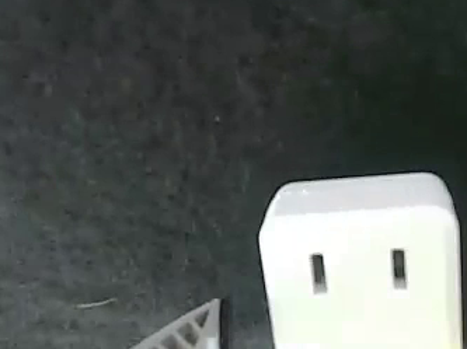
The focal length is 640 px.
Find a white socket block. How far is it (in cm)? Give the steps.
Location: (356, 251)
Edge pixels: (274, 337), (460, 325)
Apparent size = √((460 − 274)² + (337 − 325)²) = 186 px
Real size ≈ 2.9 cm
Distance from the camera = focal length × real size / apparent size = 640 × 2.9 / 186 = 10.0 cm
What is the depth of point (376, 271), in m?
0.10
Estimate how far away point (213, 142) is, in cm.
11.9
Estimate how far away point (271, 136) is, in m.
0.12
